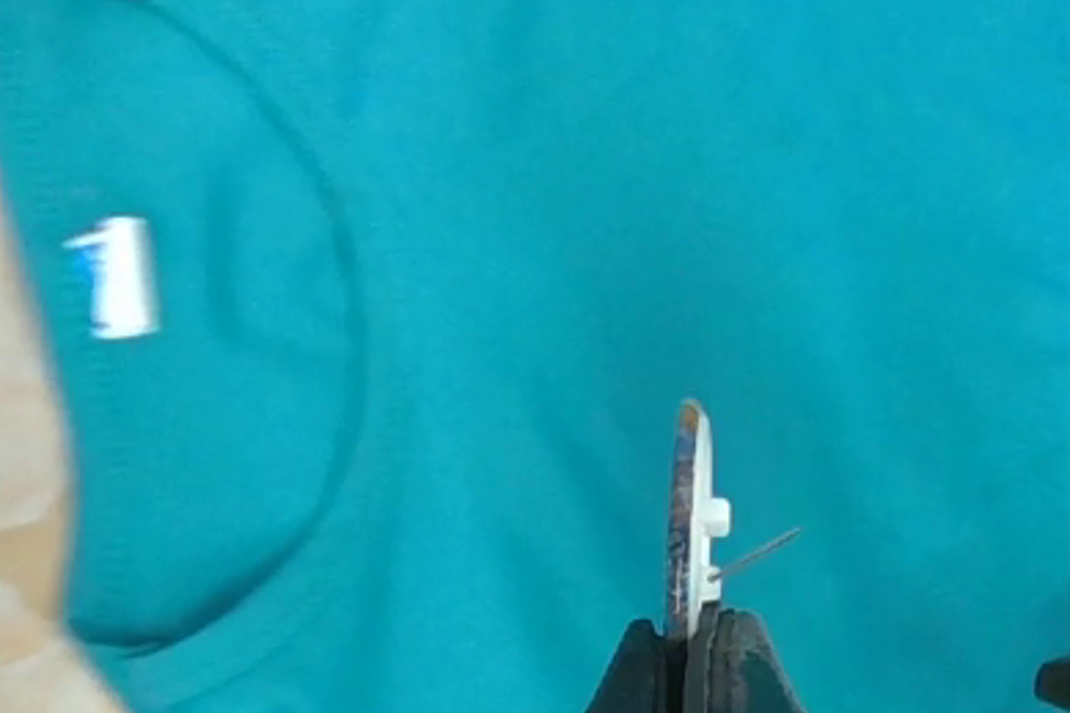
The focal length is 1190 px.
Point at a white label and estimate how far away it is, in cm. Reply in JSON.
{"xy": [116, 246], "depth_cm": 28.0}
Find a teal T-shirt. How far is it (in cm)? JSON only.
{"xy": [909, 136], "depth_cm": 39.5}
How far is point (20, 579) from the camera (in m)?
0.275
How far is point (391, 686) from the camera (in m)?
0.296
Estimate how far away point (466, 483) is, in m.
0.308
